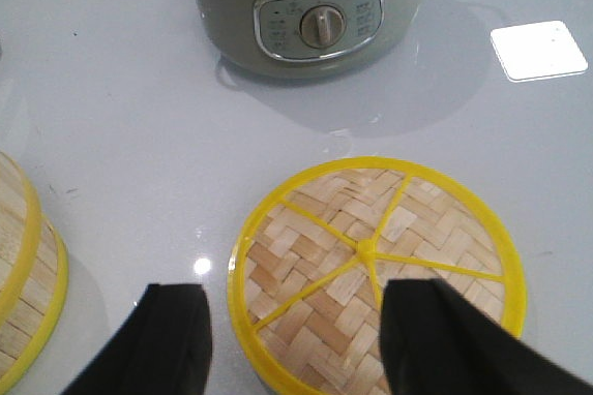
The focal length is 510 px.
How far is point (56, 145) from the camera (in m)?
0.556
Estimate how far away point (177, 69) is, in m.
0.607
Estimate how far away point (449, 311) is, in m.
0.089
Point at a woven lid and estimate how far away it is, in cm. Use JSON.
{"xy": [353, 224], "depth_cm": 40.0}
